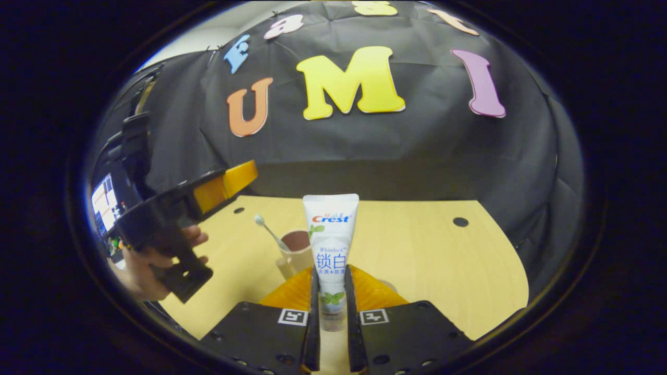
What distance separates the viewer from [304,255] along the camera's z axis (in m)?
0.27

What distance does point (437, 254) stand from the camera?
310mm

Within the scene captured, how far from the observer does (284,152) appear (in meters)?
0.61

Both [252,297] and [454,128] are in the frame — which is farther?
[454,128]

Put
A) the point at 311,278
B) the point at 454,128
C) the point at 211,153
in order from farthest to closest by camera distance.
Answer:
1. the point at 211,153
2. the point at 454,128
3. the point at 311,278

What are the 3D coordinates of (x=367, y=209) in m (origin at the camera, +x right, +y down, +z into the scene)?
(0.105, 0.064, 0.533)

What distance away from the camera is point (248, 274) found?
30.9 centimetres

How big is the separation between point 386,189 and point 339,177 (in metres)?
0.17

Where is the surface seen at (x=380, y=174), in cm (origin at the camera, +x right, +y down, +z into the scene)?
(15.0, -6.6, 53.9)

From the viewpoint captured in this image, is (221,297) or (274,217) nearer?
(221,297)

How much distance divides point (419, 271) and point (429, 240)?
0.363ft

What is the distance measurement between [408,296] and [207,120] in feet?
4.20

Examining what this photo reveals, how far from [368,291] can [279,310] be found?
0.06m

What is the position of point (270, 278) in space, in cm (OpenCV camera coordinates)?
(-14.1, 21.5, 30.2)

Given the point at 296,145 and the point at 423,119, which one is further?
the point at 296,145

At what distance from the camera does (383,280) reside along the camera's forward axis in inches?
10.97

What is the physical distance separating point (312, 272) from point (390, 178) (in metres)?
0.48

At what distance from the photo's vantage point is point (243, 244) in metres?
0.41

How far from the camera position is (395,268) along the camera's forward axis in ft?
0.99

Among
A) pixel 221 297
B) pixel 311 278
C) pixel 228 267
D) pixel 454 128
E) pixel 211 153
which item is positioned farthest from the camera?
pixel 211 153

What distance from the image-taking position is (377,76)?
0.41m

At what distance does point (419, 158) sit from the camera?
1.554 ft

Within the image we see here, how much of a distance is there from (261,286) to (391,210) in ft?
1.46
